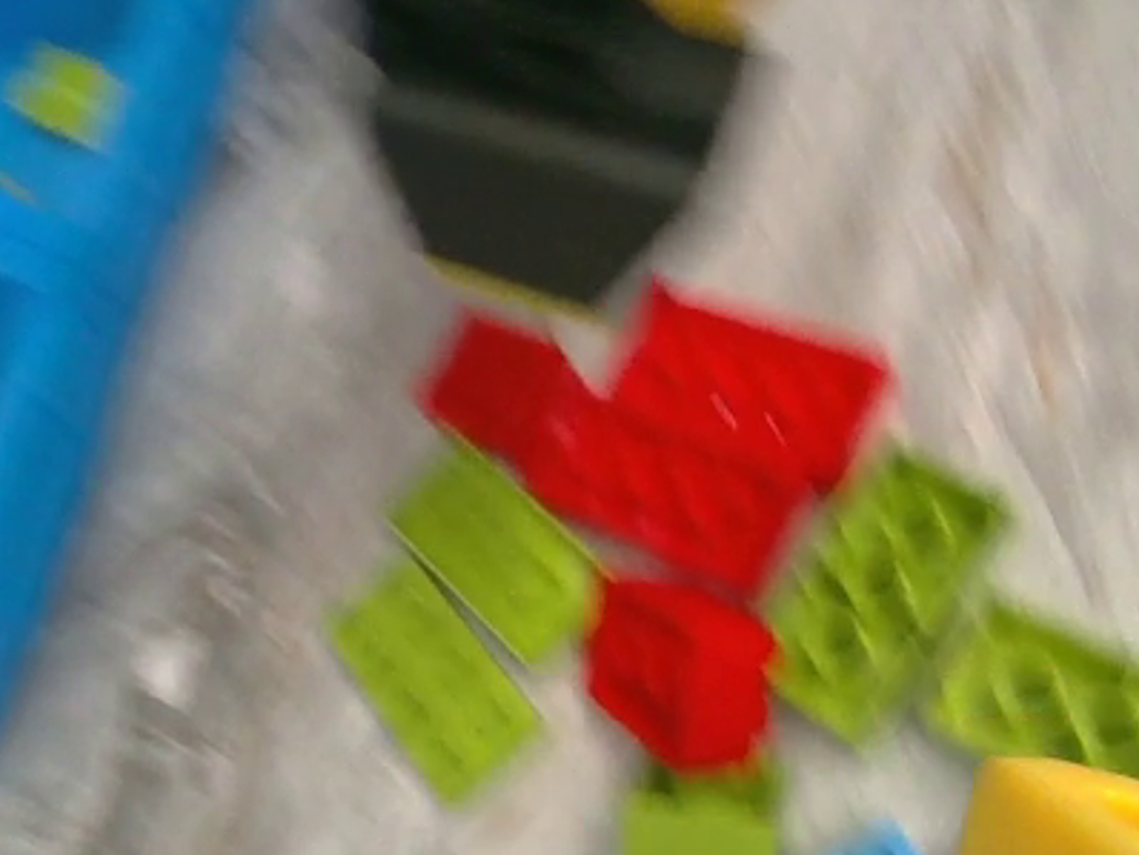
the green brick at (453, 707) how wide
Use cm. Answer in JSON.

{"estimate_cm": 3.2}

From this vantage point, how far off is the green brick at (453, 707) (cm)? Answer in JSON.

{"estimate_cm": 28.3}

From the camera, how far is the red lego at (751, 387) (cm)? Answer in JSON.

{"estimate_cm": 27.8}

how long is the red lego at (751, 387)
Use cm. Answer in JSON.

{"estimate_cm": 6.1}

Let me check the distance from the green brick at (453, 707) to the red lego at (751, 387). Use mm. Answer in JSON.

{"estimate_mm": 109}

